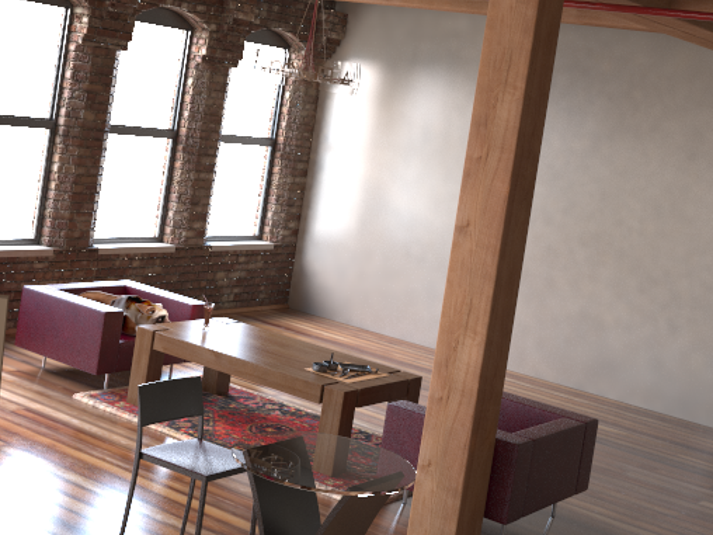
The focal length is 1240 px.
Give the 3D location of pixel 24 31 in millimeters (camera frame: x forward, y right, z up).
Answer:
(9841, -2660, 1885)

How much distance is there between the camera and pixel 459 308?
660cm

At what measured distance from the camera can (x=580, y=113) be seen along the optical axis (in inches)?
441

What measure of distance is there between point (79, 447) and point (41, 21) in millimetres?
3966

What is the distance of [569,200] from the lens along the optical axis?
11.3m

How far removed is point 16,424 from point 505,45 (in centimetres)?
385

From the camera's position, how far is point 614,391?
1113 cm

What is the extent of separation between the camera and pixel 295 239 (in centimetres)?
1304

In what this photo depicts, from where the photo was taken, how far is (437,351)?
22.0ft

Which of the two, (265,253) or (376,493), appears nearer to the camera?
(376,493)

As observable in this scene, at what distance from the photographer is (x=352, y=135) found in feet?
41.4

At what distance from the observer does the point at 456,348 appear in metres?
6.62

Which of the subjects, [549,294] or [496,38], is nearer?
[496,38]

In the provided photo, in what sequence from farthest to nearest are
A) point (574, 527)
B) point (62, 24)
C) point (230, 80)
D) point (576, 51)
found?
point (230, 80)
point (576, 51)
point (62, 24)
point (574, 527)

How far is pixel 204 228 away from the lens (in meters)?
11.8

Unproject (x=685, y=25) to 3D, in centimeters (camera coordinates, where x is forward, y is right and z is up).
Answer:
(790, 213, 155)

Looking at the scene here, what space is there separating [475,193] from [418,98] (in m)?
5.78

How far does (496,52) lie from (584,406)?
499 cm

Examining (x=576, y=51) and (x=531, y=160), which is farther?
(x=576, y=51)

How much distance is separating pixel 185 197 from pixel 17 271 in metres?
1.98

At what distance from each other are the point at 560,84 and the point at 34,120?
469 cm

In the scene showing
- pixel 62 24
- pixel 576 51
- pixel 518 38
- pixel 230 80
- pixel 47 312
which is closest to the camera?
pixel 518 38

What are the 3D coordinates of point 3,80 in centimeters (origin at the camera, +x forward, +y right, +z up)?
(978, -280, 148)
